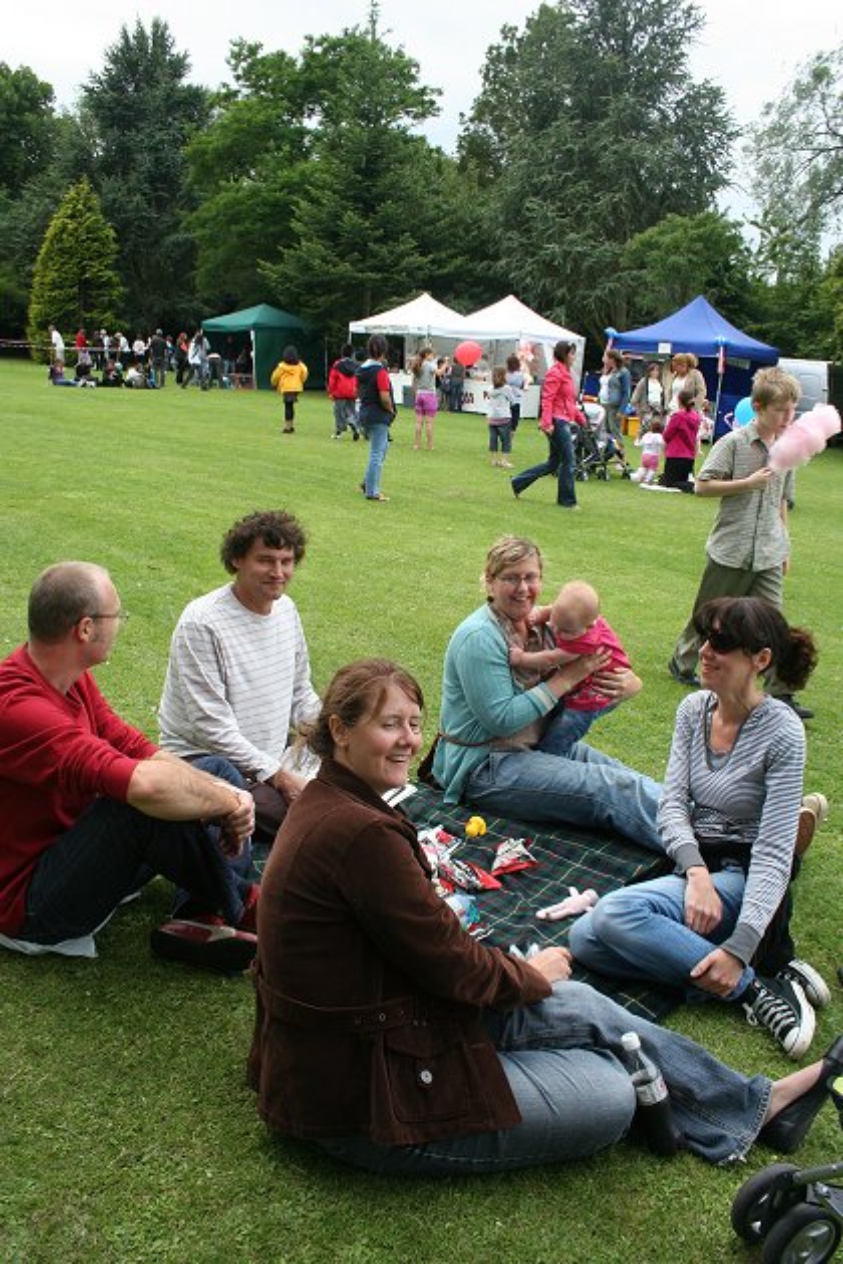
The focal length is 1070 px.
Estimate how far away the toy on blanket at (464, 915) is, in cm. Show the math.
Opposite edges: (453, 892), (482, 939)
True size ≈ 19.6 cm
Size in pixels = √((482 - 453)² + (939 - 892)²) = 55 px
Depth = focal length × true size / size in pixels = 1070 × 19.6 / 55 = 381.3 cm
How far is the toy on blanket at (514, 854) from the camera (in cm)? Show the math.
Opposite edges: (492, 862), (537, 862)
True size ≈ 18.0 cm
Size in pixels = 537 - 492 = 45 px
Depth = focal length × true size / size in pixels = 1070 × 18.0 / 45 = 428.0 cm
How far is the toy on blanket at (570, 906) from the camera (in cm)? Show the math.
Opposite edges: (543, 921), (594, 890)
True size ≈ 21.5 cm
Size in pixels = √((594 - 543)² + (921 - 890)²) = 60 px
Depth = focal length × true size / size in pixels = 1070 × 21.5 / 60 = 383.4 cm
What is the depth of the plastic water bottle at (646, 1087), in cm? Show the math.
Opposite edges: (632, 1031), (661, 1157)
True size ≈ 32.9 cm
Size in pixels = √((661 - 632)² + (1157 - 1031)²) = 129 px
Depth = focal length × true size / size in pixels = 1070 × 32.9 / 129 = 272.9 cm
